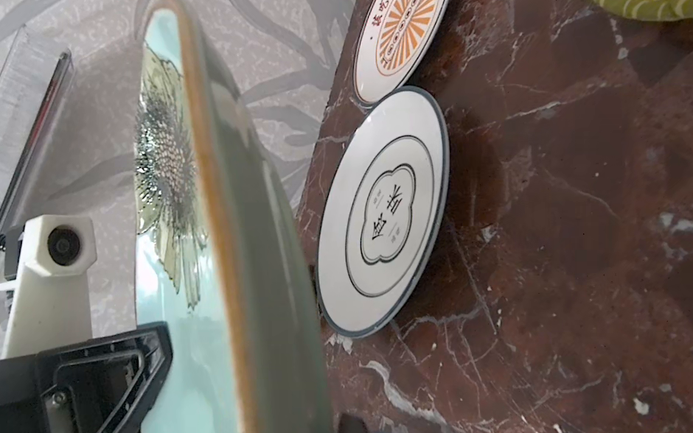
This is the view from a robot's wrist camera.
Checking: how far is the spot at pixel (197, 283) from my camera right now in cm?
Approximately 18.1 cm.

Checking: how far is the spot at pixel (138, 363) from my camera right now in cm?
Approximately 22.8 cm.

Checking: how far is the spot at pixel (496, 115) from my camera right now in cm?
Approximately 34.7 cm.

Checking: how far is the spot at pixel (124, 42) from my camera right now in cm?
Approximately 63.3 cm.

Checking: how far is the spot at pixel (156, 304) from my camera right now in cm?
Approximately 21.6 cm.

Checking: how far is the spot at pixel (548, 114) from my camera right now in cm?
Approximately 30.6 cm.

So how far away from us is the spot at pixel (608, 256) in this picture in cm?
Around 25.1 cm.

